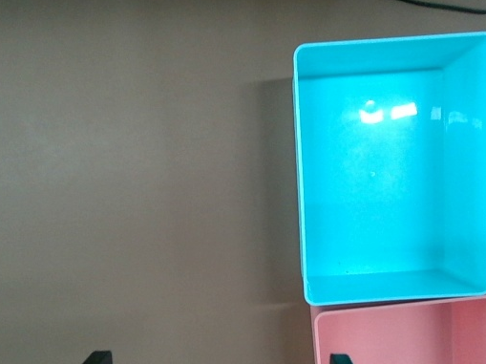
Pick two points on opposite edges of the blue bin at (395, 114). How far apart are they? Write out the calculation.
Physical size ≈ 32.1 cm
Edges: (394, 38), (405, 298)
Apparent size = √((405 − 394)² + (298 − 38)²) = 260 px
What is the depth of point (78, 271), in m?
0.570
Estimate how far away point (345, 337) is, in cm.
57.2
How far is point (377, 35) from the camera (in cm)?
52.4
